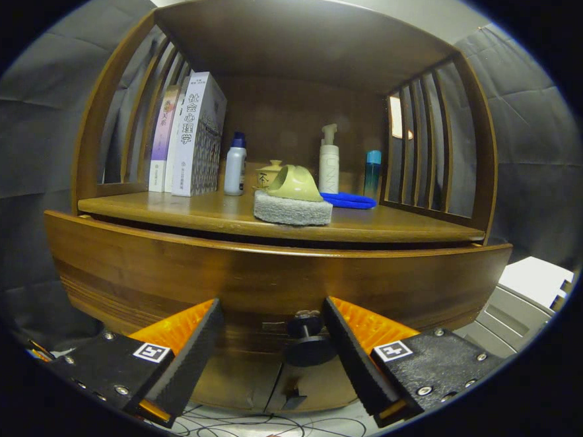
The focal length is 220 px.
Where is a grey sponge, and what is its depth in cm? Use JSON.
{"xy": [276, 210], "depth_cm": 19.4}
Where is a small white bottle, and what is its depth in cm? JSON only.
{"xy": [235, 160], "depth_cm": 39.1}
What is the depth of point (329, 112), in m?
0.51
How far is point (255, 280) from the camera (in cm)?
14.4
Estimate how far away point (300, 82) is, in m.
0.49
